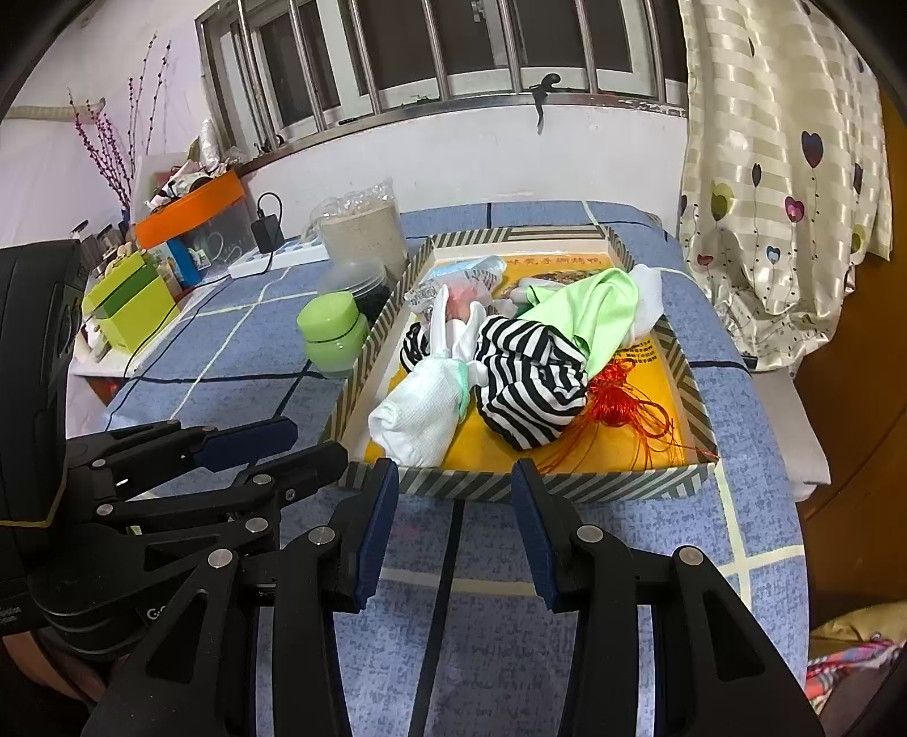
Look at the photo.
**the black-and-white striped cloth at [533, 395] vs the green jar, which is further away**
The green jar.

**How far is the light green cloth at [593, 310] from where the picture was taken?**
About 195 mm.

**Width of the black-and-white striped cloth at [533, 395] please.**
About 60 mm.

